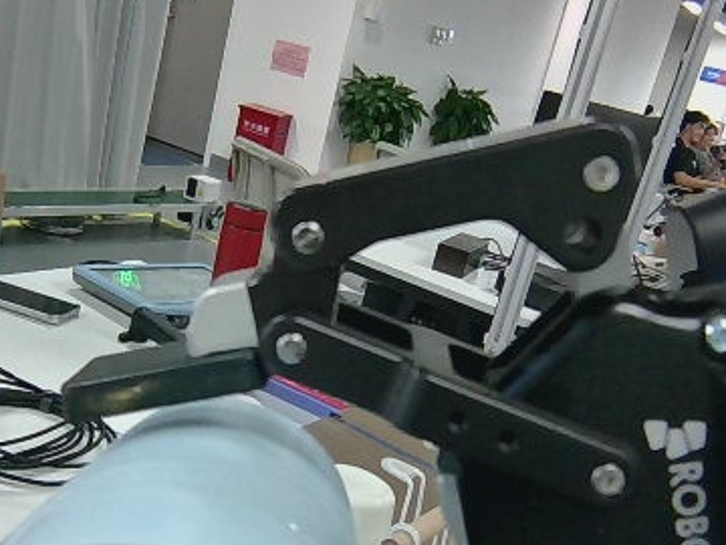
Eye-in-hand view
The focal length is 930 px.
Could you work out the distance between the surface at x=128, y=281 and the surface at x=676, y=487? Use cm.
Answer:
Approximately 140.1 cm.
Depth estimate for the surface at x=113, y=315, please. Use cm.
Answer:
Approximately 142.6 cm.
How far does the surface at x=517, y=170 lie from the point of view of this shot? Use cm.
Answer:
Approximately 15.6 cm.
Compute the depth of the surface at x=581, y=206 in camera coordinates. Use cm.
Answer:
Approximately 15.7 cm.
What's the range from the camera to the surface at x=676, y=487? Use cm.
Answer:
Approximately 16.2 cm.
